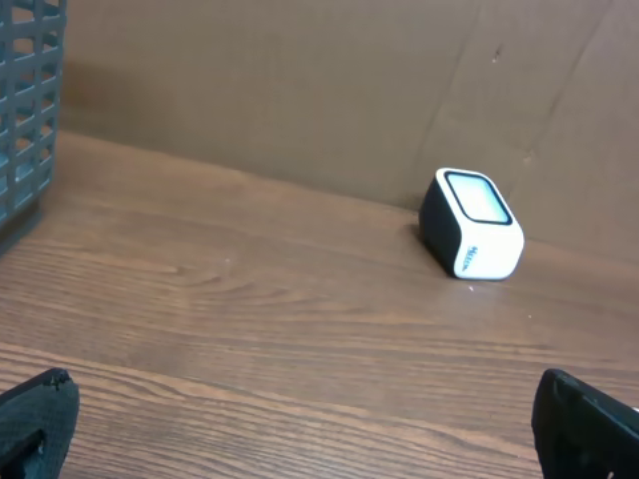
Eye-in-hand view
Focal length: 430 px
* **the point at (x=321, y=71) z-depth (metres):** 0.555
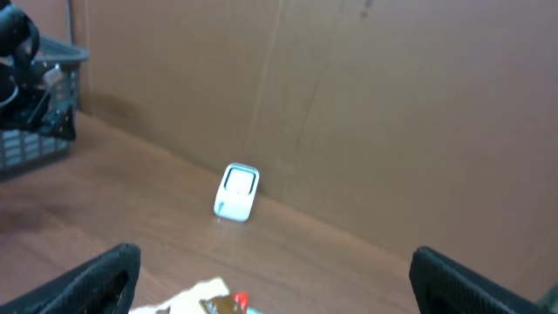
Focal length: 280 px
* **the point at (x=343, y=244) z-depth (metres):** 0.722
